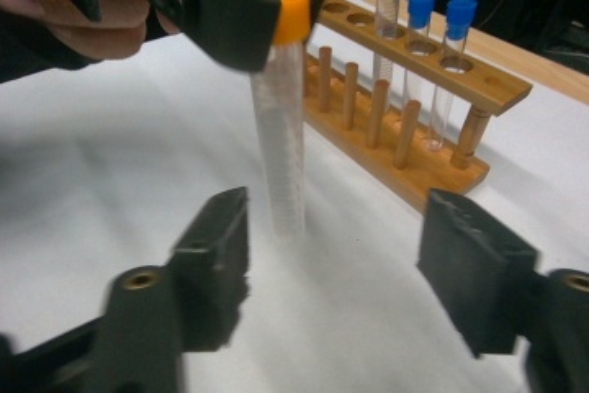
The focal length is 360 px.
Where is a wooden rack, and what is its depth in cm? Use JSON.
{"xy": [378, 140], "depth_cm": 28.1}
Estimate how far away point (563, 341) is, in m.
0.054
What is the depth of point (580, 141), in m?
0.310
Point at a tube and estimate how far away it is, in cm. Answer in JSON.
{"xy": [278, 82], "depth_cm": 11.2}
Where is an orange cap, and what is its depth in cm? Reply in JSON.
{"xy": [292, 30], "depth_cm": 10.2}
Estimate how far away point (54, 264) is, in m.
0.239
